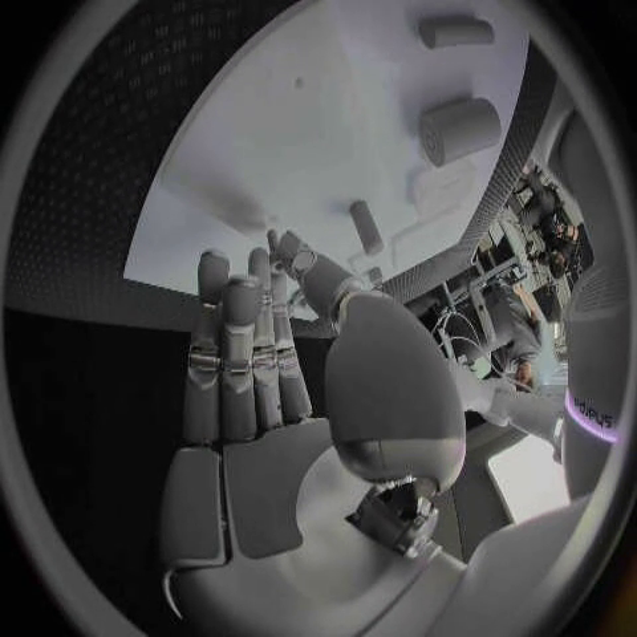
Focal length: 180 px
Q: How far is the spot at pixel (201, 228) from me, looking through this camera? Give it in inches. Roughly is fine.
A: ~5 inches
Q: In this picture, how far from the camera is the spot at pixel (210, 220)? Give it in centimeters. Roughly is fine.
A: ~11 centimeters
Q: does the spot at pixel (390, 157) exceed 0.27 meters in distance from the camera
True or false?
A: False
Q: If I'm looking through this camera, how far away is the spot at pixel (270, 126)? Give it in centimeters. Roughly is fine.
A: ~7 centimeters
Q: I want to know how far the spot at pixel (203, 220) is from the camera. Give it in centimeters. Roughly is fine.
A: ~11 centimeters
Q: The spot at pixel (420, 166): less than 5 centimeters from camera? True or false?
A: False
